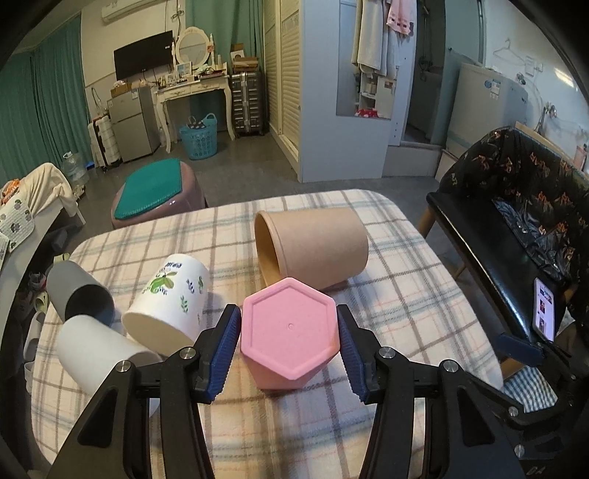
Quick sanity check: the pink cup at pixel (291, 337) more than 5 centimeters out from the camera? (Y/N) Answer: Y
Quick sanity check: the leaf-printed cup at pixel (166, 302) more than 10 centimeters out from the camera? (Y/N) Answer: Y
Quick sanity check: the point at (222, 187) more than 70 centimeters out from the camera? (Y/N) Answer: Y
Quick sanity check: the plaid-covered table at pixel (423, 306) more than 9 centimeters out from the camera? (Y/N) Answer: Y
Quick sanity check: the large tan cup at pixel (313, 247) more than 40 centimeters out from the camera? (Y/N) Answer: N
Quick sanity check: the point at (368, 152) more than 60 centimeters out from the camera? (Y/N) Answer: Y
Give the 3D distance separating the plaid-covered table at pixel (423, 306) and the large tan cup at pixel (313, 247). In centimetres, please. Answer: 14.6 centimeters
